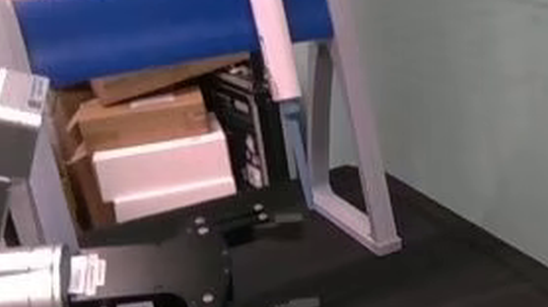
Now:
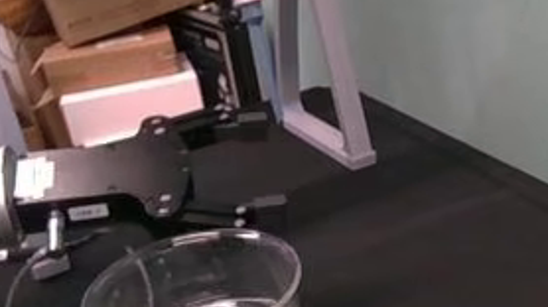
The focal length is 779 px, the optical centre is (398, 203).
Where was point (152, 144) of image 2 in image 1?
[196, 244]
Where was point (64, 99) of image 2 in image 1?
[96, 156]
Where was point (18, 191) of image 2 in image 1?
[72, 288]
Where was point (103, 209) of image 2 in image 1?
[149, 306]
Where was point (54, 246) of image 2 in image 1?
out of view
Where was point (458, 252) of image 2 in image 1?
out of view
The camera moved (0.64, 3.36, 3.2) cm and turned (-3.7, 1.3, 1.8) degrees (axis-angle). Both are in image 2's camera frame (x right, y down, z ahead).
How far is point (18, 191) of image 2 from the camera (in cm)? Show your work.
In image 1: (72, 288)
Lens distortion: small
With the camera's turn undone = (72, 288) rotated by (3.7, -1.3, -1.8) degrees = (55, 248)
Parallax in y = 248 - 191 = 57 px
Pixels from centre = 248 - 203 = 45 px
Depth = (focal length · move down - pixels from centre · move ahead) / parallax = (779 · 3.36 - 45 · 3.2) / 57 = (2617.44 - 144) / 57 = 2473.44 / 57 = 43.4 cm
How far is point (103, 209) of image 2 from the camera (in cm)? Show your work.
In image 1: (149, 306)
Lens distortion: small
With the camera's turn undone = (149, 306) rotated by (3.7, -1.3, -1.8) degrees = (134, 264)
Parallax in y = 264 - 209 = 55 px
Pixels from centre = 264 - 203 = 61 px
Depth = (focal length · move down - pixels from centre · move ahead) / parallax = (779 · 3.36 - 61 · 3.2) / 55 = (2617.44 - 195.2) / 55 = 2422.24 / 55 = 44.0 cm
